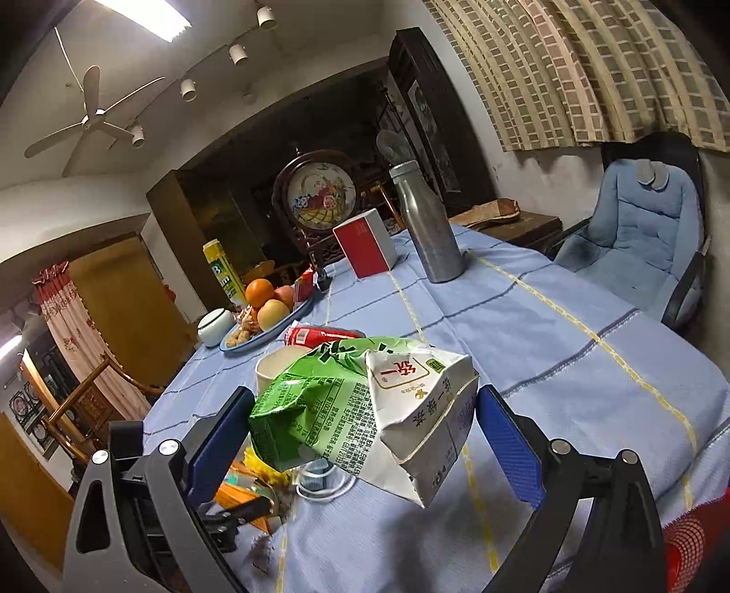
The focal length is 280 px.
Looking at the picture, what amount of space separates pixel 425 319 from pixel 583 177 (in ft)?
3.57

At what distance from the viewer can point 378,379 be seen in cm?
9.7

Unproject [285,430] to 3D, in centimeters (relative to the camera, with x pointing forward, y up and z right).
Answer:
(9.9, -4.6, -3.1)

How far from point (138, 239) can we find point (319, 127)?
331.3 centimetres

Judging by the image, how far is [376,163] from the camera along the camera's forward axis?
171.32 inches

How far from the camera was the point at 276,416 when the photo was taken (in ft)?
0.32

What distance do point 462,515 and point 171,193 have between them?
2.94 m

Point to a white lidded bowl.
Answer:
(215, 326)

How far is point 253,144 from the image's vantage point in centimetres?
334.0

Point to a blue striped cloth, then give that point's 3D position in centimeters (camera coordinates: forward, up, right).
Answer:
[548,347], at (23.1, -3.5, 17.6)

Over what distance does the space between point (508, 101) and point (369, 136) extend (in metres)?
3.92

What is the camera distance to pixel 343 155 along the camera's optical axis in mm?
677

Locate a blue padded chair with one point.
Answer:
(639, 237)

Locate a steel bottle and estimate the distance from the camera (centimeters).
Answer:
(429, 228), 43.7 centimeters

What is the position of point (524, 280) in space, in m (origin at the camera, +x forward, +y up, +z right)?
(0.338, 0.041, 0.214)

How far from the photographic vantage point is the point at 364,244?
2.102 ft

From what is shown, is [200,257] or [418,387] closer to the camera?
[418,387]

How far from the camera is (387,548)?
13.4cm

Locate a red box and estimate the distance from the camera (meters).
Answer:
(365, 249), 0.648 meters

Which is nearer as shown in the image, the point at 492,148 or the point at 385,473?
the point at 385,473

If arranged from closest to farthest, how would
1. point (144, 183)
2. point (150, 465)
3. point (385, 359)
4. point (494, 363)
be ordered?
point (150, 465) → point (385, 359) → point (494, 363) → point (144, 183)

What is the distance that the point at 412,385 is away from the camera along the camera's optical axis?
0.308 ft
